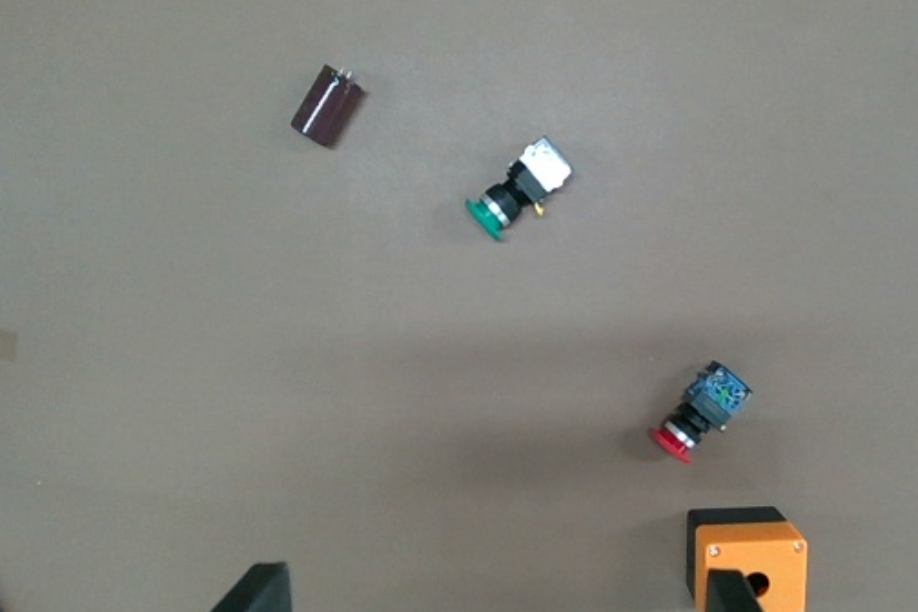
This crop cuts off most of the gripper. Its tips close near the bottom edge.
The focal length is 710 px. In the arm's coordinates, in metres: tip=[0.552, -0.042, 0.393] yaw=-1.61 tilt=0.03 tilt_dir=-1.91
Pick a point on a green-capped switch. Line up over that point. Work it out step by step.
Green-capped switch: at (514, 190)
Spot straight below the gripper: (519, 341)
Gap right in the picture ≈ -0.002 m
Gap up in the picture ≈ 0.115 m
Picture right, in the arm's axes = (cos(yaw), sin(yaw)) = (cos(-1.61), sin(-1.61)) = (-0.039, -0.999)
Picture up, in the arm's axes = (-sin(yaw), cos(yaw)) = (0.999, -0.039)
Move = gap right × picture right + gap up × picture up = -0.002 × (-0.039, -0.999) + 0.115 × (0.999, -0.039) = (0.115, -0.002) m
New position = tip + move = (0.552, -0.042) + (0.115, -0.002) = (0.667, -0.044) m
Distance to move = √(0.115² + (-0.002)²) = 0.115 m
Lined up before the move (within 0.02 m)? 0.115 ≥ 0.02, so no
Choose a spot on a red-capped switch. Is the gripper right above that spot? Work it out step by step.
Red-capped switch: at (696, 416)
Spot straight below the gripper: (519, 341)
Gap right in the picture ≈ 0.136 m
Gap up in the picture ≈ -0.058 m
Picture right, in the arm's axes = (cos(yaw), sin(yaw)) = (cos(-1.61), sin(-1.61)) = (-0.039, -0.999)
Picture up, in the arm's axes = (-sin(yaw), cos(yaw)) = (0.999, -0.039)
Move = gap right × picture right + gap up × picture up = 0.136 × (-0.039, -0.999) + (-0.058) × (0.999, -0.039) = (-0.063, -0.134) m
New position = tip + move = (0.552, -0.042) + (-0.063, -0.134) = (0.489, -0.176) m
Distance to move = √((-0.063)² + (-0.134)²) = 0.148 m
Lined up (within 0.02 m)? 0.148 ≥ 0.02, so no
